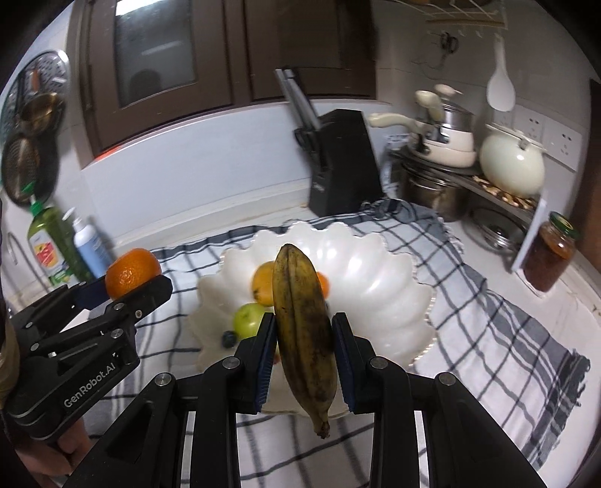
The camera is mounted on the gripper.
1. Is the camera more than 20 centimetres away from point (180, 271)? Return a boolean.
True
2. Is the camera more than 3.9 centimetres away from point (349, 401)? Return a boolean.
True
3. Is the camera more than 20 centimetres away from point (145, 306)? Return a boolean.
False
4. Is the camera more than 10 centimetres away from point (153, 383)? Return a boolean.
False
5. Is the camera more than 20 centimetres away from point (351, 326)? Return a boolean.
True
